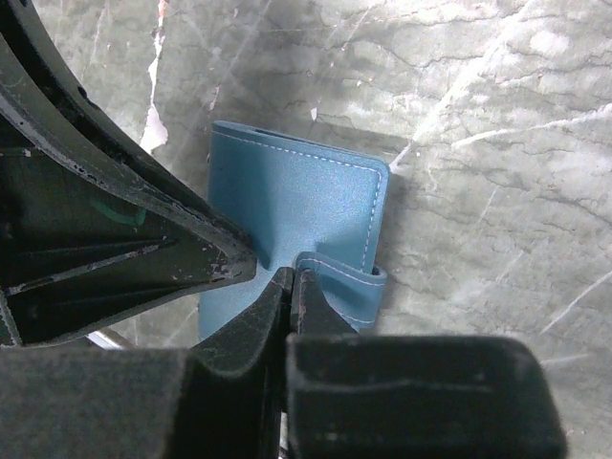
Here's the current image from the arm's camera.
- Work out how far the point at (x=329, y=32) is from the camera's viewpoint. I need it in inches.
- 5.9 in.
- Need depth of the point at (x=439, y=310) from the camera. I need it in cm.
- 15.7 cm.
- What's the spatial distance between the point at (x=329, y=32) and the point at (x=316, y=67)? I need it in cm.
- 1.3 cm.
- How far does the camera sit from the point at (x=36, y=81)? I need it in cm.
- 11.8 cm.
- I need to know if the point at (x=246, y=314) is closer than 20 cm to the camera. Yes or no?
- Yes.
